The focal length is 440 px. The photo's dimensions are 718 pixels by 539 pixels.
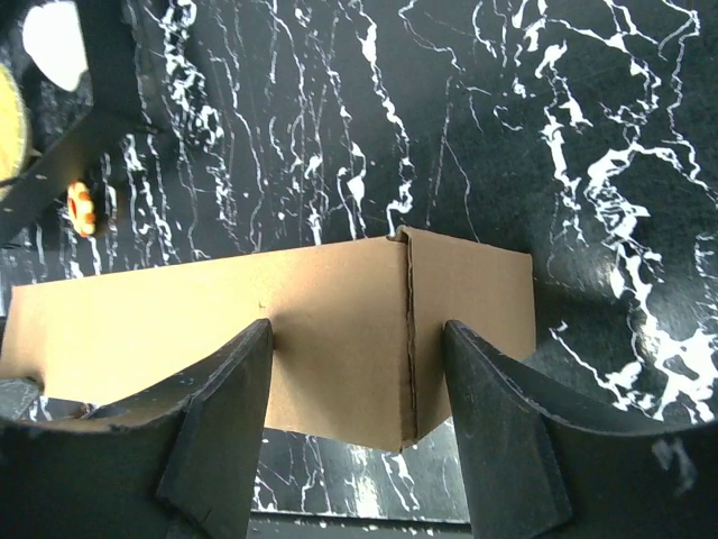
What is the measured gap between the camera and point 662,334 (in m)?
0.24

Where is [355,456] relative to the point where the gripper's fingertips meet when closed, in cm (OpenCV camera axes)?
(-0.5, 12.5, 20.0)

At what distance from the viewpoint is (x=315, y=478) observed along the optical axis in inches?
14.55

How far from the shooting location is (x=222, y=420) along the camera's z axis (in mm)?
70

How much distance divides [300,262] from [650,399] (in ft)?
0.73

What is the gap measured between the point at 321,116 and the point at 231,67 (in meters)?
0.12

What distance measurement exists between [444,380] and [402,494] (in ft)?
0.90

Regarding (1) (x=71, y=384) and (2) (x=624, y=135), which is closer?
(1) (x=71, y=384)

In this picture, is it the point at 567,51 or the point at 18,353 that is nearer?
the point at 18,353

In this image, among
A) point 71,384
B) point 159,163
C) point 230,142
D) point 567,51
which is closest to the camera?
point 71,384

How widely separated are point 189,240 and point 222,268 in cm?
31.8

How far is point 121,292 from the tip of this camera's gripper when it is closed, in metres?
0.12

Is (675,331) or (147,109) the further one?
(147,109)

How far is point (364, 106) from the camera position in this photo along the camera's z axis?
0.34 m

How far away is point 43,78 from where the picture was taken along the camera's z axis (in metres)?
0.60

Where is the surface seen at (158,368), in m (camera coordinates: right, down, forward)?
(-0.083, 0.038, 0.178)

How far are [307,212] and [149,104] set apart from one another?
26.0 centimetres

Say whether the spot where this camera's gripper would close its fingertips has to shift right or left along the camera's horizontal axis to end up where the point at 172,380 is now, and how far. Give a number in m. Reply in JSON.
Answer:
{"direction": "left", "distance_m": 0.038}

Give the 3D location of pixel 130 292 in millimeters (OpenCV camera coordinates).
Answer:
(-103, 8, 192)

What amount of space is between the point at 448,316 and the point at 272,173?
286 millimetres

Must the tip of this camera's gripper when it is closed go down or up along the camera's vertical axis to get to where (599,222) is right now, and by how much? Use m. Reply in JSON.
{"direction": "up", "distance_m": 0.050}

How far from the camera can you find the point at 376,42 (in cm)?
33.3

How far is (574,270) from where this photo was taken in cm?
26.4

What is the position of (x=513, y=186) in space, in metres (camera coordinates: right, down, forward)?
(0.096, -0.056, 0.282)

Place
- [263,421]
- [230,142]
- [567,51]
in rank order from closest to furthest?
[263,421] → [567,51] → [230,142]

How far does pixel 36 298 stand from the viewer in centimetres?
23.6

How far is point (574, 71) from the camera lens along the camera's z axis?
0.26 metres
